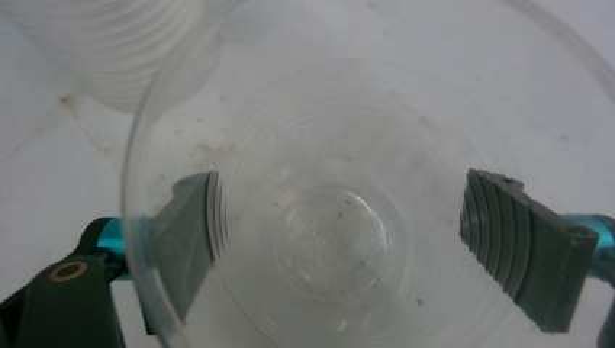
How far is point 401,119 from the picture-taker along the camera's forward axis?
14.3cm

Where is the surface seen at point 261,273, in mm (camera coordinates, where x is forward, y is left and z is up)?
(120, 17, -37)

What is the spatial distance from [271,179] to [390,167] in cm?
5.1

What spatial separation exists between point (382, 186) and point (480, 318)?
6.1 centimetres

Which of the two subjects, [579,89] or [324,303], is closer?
[324,303]

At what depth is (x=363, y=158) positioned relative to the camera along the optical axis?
136 millimetres

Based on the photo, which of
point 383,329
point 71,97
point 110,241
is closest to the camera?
point 110,241

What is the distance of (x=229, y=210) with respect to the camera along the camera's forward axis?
0.417 feet

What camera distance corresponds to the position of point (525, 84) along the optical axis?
15.1cm

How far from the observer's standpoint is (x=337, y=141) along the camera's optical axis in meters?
0.14

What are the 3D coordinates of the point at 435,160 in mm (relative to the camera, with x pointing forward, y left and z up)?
(137, -56, 6)

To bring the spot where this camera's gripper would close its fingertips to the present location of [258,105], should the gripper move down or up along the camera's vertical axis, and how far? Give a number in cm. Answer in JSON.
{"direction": "up", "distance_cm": 4.0}

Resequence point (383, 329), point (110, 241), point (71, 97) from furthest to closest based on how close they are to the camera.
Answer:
point (71, 97)
point (383, 329)
point (110, 241)

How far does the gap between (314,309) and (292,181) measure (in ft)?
0.16

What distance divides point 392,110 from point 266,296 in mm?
96

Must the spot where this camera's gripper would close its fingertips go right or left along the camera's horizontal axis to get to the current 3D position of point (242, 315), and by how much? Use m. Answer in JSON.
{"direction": "left", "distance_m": 0.032}

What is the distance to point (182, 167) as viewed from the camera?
5.22 inches

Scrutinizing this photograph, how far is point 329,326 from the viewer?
0.11 metres

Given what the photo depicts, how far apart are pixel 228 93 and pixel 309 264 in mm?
84

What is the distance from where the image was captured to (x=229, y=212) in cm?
12.7

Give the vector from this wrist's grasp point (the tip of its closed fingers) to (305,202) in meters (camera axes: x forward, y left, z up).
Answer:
(0.017, 0.009, -0.003)

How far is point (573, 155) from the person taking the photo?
139mm

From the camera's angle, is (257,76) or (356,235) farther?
(257,76)

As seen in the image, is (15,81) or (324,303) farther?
(15,81)

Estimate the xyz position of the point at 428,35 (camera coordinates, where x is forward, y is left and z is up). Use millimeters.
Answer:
(159, -62, 71)

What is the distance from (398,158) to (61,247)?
14.0 cm

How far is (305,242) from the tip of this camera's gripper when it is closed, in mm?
24
